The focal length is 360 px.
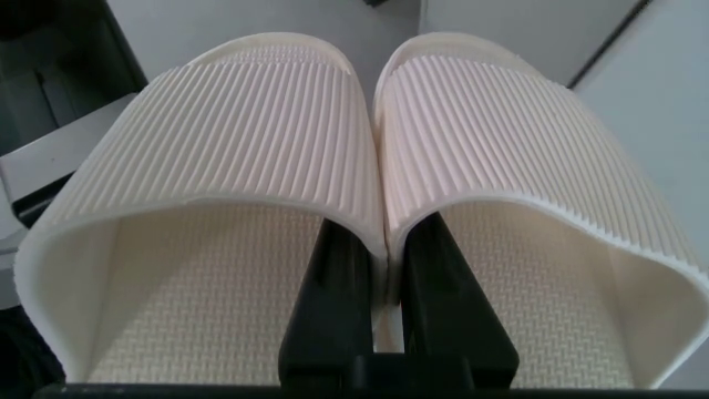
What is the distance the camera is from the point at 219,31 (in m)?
0.907

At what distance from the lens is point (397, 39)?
84.3 centimetres

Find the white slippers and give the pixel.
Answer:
(255,122)
